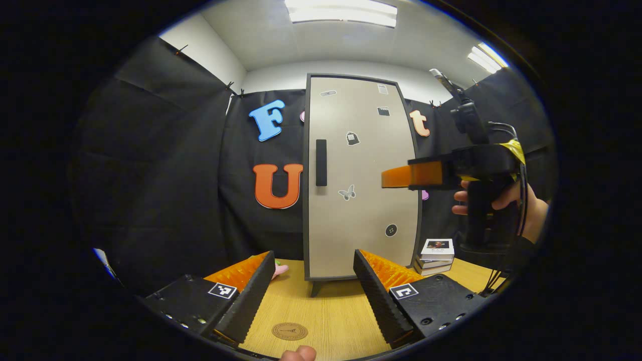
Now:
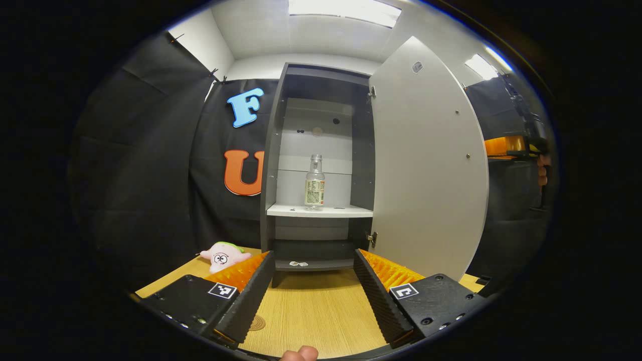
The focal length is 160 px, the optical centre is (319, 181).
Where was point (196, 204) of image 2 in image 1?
[226, 219]
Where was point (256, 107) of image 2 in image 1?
[279, 120]
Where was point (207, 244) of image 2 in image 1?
[239, 257]
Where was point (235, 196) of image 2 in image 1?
[267, 210]
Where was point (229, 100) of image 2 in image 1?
[251, 113]
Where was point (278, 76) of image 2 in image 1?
[298, 87]
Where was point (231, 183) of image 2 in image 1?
[262, 197]
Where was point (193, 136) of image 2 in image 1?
[218, 152]
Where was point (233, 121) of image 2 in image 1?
[258, 134]
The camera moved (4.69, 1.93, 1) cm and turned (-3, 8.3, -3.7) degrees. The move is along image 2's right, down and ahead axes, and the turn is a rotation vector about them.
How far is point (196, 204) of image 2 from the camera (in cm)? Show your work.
In image 1: (226, 219)
Lens distortion: too large to triangulate
Estimated depth ≈ 76.3 cm
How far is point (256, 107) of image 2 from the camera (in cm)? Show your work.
In image 1: (279, 120)
Lens distortion: too large to triangulate
Estimated depth ≈ 90.2 cm
